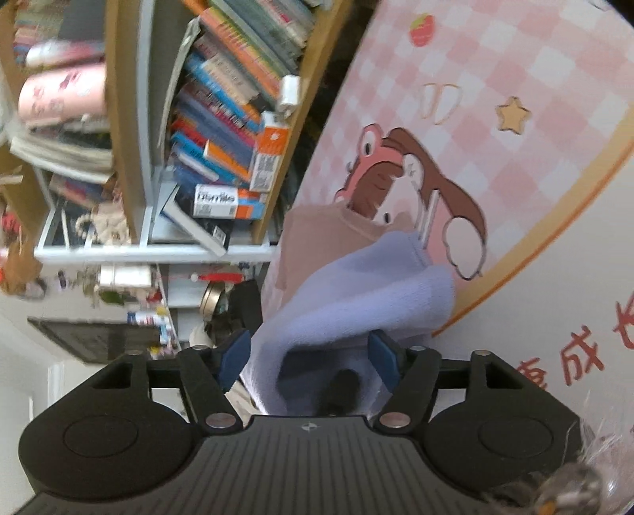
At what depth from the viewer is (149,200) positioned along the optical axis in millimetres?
641

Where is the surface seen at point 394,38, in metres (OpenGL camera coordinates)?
(0.092, 0.237, -0.235)

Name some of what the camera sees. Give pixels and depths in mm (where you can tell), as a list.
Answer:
- lavender garment (356, 301)
- pink-beige garment (317, 237): 408 mm

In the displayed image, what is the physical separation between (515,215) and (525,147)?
0.140 ft

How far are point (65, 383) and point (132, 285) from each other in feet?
8.344

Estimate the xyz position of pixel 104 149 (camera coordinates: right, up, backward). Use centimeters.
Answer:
(-31.6, 17.8, -35.8)

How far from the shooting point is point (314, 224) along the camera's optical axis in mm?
421

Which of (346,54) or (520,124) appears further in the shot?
(346,54)

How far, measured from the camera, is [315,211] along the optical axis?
0.421 meters

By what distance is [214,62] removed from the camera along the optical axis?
0.370m

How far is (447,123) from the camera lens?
0.191m

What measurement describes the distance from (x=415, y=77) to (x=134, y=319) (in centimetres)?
121.9

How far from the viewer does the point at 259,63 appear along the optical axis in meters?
0.382

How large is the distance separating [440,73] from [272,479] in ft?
0.881

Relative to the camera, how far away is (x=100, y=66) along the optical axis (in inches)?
10.31

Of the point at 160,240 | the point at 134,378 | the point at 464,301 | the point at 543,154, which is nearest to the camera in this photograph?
the point at 134,378

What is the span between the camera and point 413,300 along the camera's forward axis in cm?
13.9

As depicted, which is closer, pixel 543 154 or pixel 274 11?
pixel 543 154
